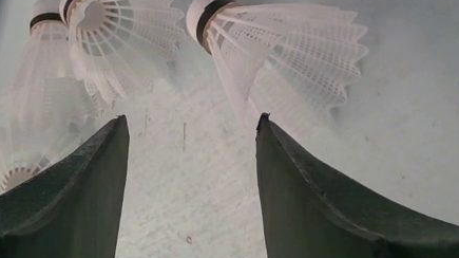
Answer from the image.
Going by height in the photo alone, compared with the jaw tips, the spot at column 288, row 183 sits lower.
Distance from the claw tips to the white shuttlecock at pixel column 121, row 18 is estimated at 0.093 meters.
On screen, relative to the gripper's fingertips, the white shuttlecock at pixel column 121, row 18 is higher.
